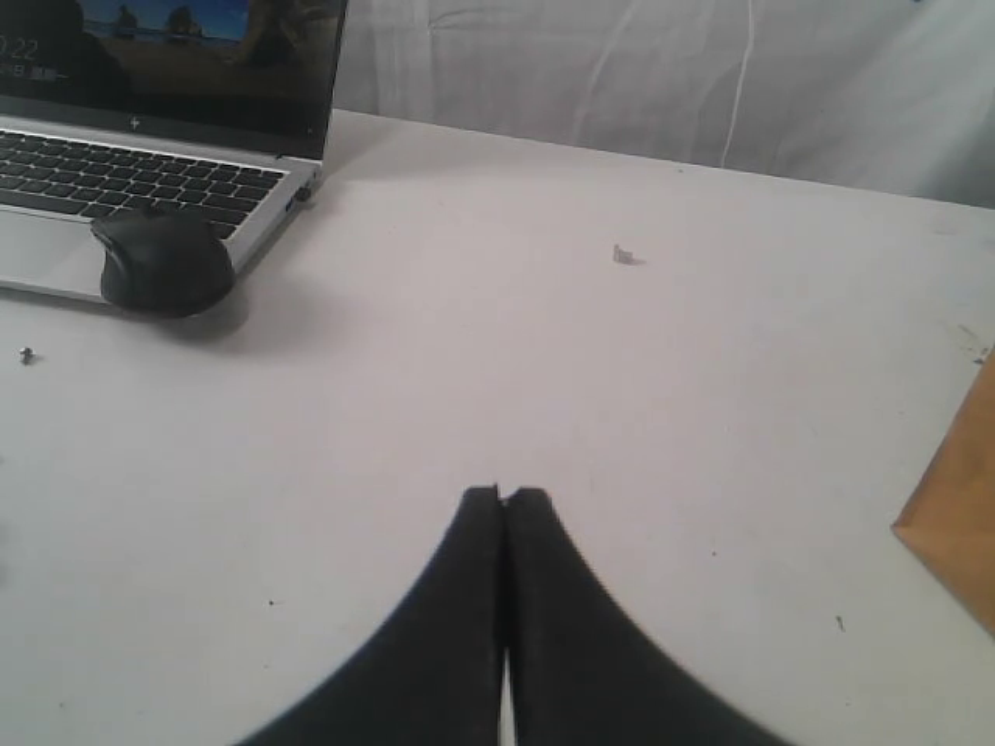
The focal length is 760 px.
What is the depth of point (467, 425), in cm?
38.7
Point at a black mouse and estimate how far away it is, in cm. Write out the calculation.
Location: (167, 264)
Edge pixels: (157, 210), (173, 317)
Span in the image = sqrt((173 - 157)**2 + (317 - 210)**2) = 108 px
Real span ~ 6.1 cm
Depth = focal length * real span / span in the image = 760 * 6.1 / 108 = 42.9 cm
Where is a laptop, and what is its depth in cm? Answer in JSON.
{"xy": [167, 104], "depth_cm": 57.7}
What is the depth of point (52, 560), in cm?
30.4
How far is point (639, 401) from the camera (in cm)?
41.4
